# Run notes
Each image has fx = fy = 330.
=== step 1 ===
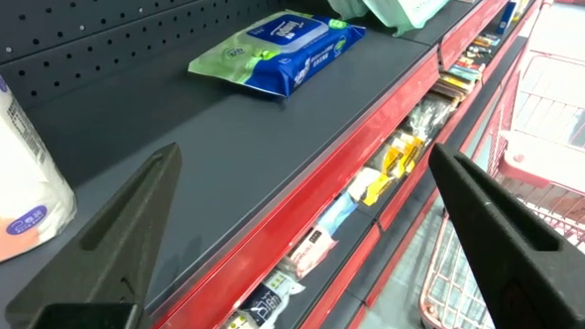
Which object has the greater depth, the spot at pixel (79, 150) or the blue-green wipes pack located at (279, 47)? The blue-green wipes pack located at (279, 47).
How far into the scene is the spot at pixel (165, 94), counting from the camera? 36.8 centimetres.
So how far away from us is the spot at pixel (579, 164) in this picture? 57.7 centimetres.
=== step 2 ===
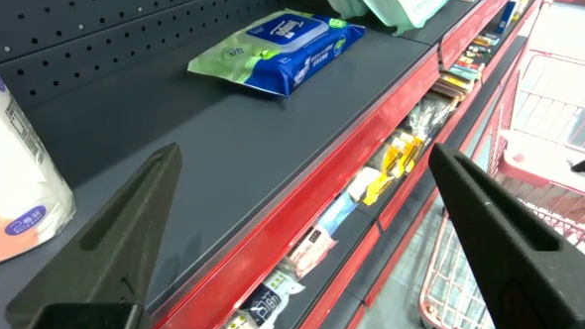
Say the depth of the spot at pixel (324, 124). 32.6 centimetres.
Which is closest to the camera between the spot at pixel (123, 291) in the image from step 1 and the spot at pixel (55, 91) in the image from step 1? The spot at pixel (123, 291) in the image from step 1.
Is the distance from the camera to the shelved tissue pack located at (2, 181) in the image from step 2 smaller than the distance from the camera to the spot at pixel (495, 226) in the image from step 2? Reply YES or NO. NO.
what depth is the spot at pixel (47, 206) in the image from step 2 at 21.7 centimetres.
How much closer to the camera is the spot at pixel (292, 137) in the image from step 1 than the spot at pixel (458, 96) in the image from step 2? 77.6 centimetres.
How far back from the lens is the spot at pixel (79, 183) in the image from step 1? 27.1 centimetres.
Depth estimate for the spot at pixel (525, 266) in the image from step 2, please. 7.7 centimetres.
